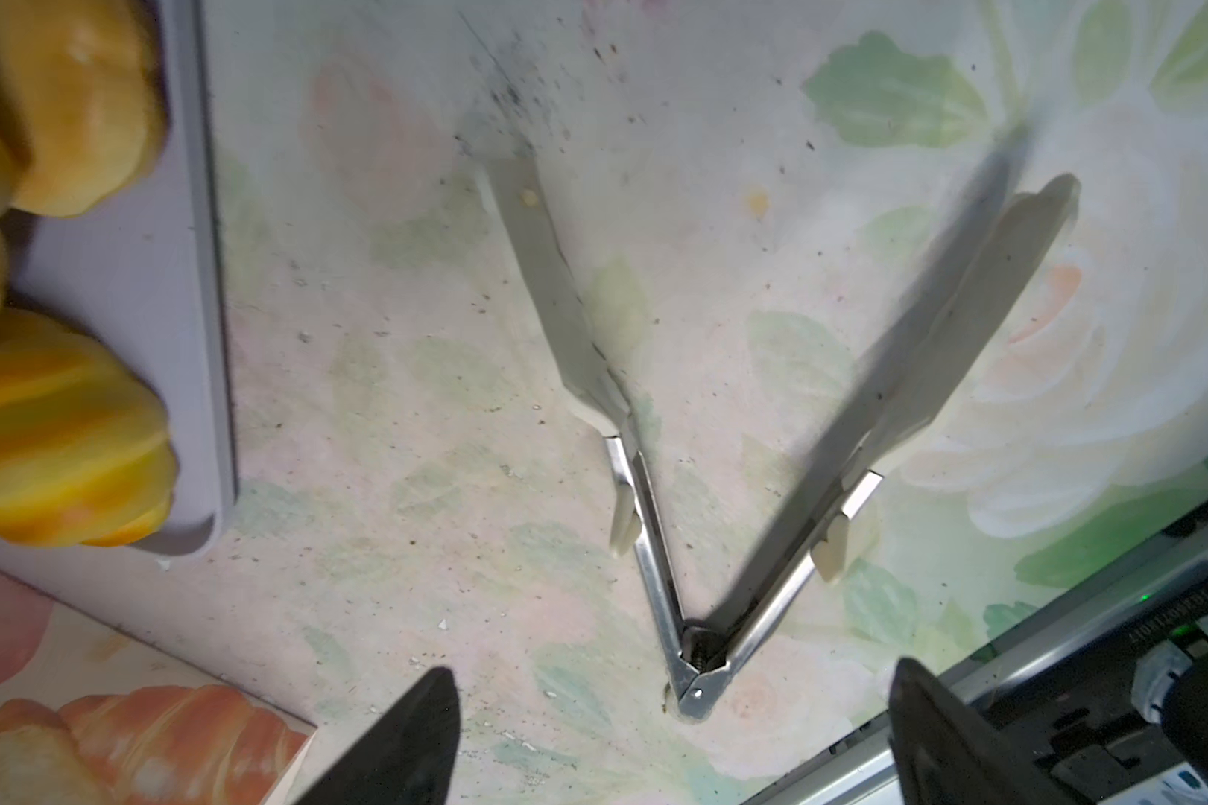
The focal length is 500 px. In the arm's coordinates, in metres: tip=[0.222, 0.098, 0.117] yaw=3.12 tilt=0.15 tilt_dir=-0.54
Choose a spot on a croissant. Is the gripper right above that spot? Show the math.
Croissant: at (185, 751)
Spot straight below the gripper: (696, 426)
Gap right in the picture ≈ -0.238 m
Gap up in the picture ≈ -0.152 m
Picture right, in the arm's axes = (cos(yaw), sin(yaw)) = (cos(3.12), sin(3.12)) = (-1.000, 0.022)
Picture up, in the arm's axes = (-sin(yaw), cos(yaw)) = (-0.022, -1.000)
Move = gap right × picture right + gap up × picture up = -0.238 × (-1.000, 0.022) + (-0.152) × (-0.022, -1.000) = (0.241, 0.147) m
Target = tip + move = (0.222, 0.098) + (0.241, 0.147) = (0.463, 0.245) m
Length of the move = √(0.241² + 0.147²) = 0.282 m
Lined up (within 0.02 m)? 0.282 ≥ 0.02, so no
